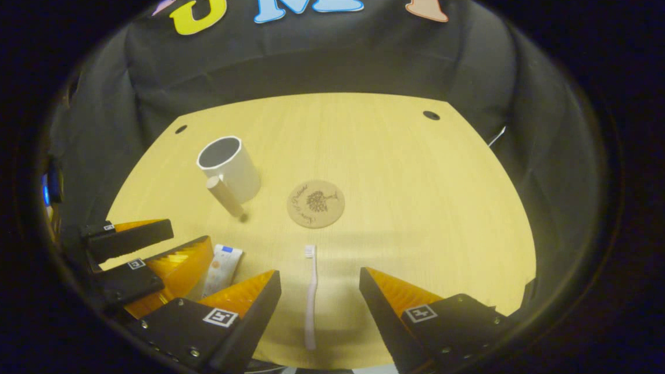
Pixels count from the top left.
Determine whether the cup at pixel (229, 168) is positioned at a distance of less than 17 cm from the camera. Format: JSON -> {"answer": false}
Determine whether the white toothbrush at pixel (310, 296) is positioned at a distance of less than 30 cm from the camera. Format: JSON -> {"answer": true}
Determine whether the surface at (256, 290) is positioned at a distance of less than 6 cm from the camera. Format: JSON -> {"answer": false}
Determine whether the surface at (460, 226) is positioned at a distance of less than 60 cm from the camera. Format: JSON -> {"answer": true}
